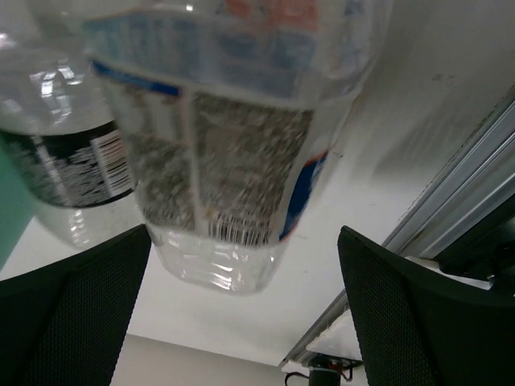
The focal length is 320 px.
Poking the labelled bottle near [234, 121] so it drifts away from the dark label near [65, 153]: left or right side, as the camera sees it? left
If someone meant to list the dark label near [65, 153] and the labelled bottle near [234, 121] from left to right but mistakenly went right to left, which would they name first, the labelled bottle near [234, 121] or the dark label near [65, 153]? the labelled bottle
